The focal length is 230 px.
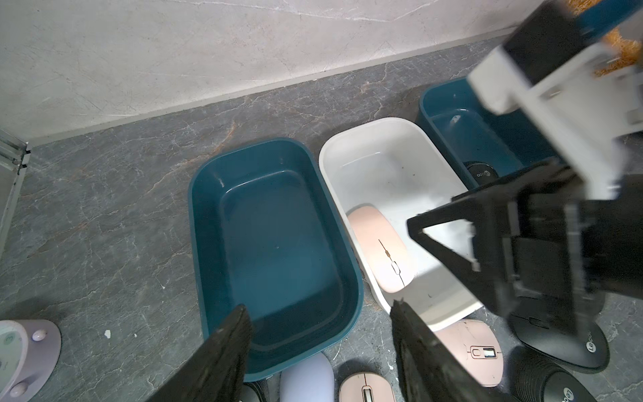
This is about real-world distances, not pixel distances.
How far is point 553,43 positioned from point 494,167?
0.320 meters

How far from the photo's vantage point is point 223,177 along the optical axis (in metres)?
0.326

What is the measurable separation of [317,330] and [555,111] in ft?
0.893

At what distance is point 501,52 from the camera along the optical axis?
0.389 ft

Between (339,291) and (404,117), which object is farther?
(404,117)

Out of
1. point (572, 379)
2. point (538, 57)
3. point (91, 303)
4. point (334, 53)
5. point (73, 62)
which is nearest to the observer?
point (538, 57)

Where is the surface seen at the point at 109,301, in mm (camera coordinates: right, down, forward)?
(-271, 119, 292)

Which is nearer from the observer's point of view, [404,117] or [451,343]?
[451,343]

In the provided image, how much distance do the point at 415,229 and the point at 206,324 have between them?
210 mm

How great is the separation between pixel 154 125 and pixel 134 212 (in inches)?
6.39

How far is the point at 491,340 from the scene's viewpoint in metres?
0.258

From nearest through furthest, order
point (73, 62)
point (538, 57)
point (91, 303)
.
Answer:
point (538, 57), point (91, 303), point (73, 62)

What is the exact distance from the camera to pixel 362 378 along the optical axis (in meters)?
0.245

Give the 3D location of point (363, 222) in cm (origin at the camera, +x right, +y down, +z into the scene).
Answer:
(5.6, 2.6, 30.7)

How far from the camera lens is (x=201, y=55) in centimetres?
38.9

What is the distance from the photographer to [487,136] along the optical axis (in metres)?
0.392

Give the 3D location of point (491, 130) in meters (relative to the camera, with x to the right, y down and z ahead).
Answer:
(0.297, -0.116, 0.390)

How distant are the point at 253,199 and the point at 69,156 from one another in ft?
1.104

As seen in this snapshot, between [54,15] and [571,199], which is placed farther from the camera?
[54,15]

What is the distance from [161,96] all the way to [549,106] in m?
0.540

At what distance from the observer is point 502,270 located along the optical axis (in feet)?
0.402

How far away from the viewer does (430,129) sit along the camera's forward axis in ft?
1.071

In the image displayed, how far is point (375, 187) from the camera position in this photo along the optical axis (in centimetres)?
35.3
